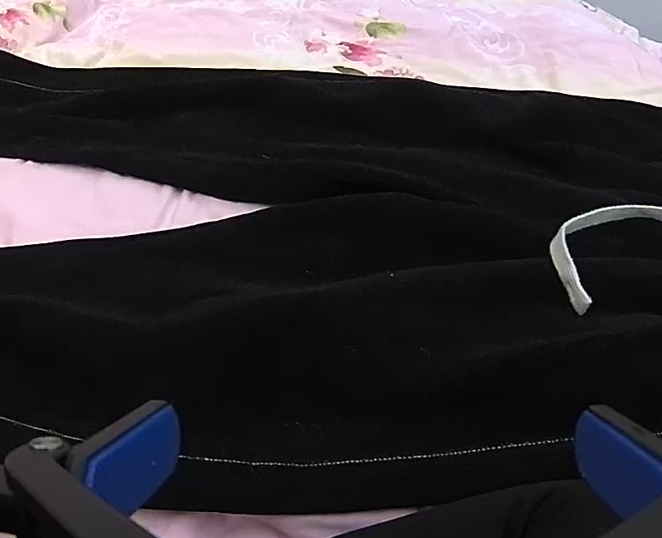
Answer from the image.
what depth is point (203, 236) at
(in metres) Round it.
That's 0.51 metres.
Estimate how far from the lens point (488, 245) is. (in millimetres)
Approximately 461 millimetres.
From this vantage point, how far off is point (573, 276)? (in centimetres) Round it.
I'd estimate 39 centimetres.
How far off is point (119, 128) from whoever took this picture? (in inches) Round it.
Around 26 inches.
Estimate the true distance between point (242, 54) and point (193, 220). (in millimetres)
About 358 millimetres apart.
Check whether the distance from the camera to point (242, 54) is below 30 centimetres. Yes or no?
no
